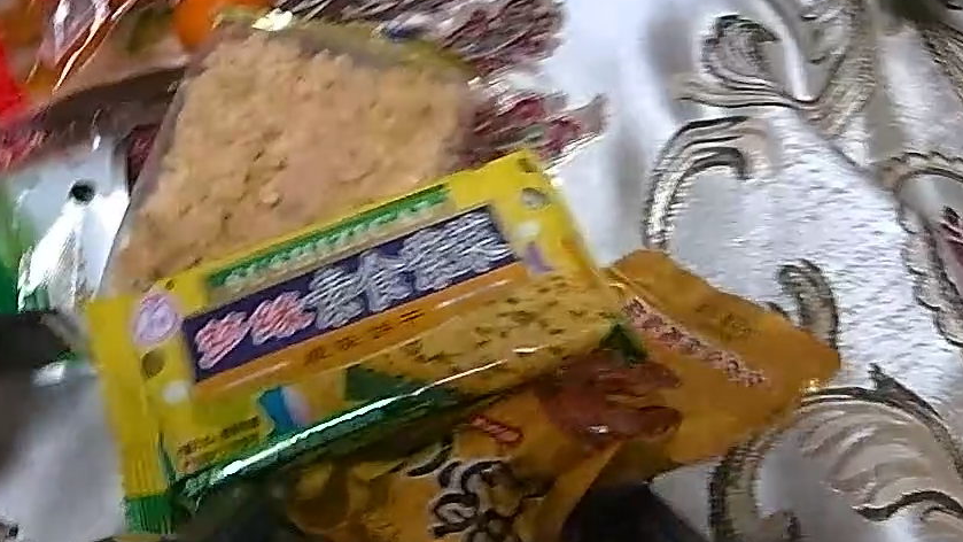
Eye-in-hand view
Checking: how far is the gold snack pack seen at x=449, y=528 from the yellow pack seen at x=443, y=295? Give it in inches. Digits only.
1.9
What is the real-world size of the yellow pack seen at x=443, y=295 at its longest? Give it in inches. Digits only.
4.1
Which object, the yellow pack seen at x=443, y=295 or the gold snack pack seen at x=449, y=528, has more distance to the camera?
yellow pack
